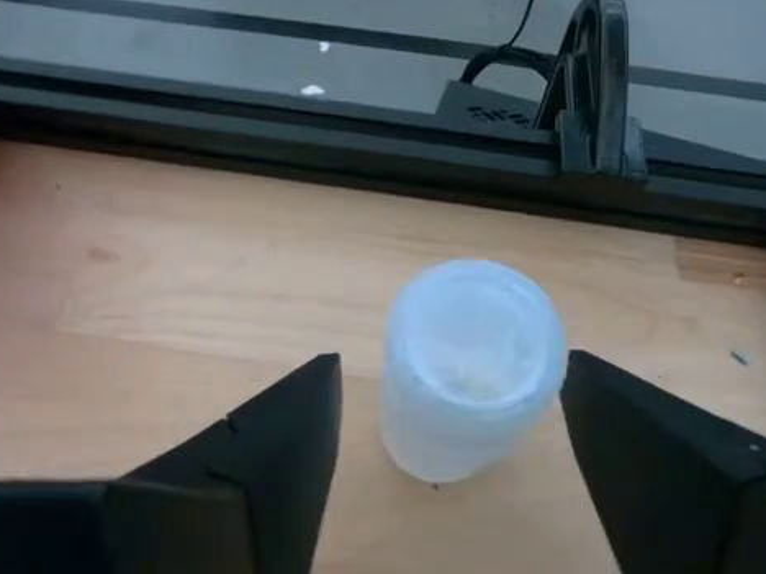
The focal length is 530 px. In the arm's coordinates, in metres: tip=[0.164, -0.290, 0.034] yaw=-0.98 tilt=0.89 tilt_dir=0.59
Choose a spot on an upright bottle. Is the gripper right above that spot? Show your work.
Upright bottle: pixel (467, 367)
Spot straight below the gripper: (453, 378)
Error right in the picture ≈ 0.000 m
Error up in the picture ≈ -0.005 m, after correcting for the viewing angle (in raw pixels, the point is above the landing spot)
Picture right, in the arm's axes = (cos(yaw), sin(yaw)) = (cos(-0.98), sin(-0.98)) = (0.557, -0.830)
Picture up, in the arm's axes = (-sin(yaw), cos(yaw)) = (0.830, 0.557)
Move = error right × picture right + error up × picture up = 0.000 × (0.557, -0.830) + (-0.005) × (0.830, 0.557) = (-0.004, -0.003) m
New position = tip + move = (0.164, -0.290) + (-0.004, -0.003) = (0.160, -0.293) m
Length of the move = √((-0.004)² + (-0.003)²) = 0.005 m
Lined up (within 0.02 m)? 0.005 < 0.02, so yes
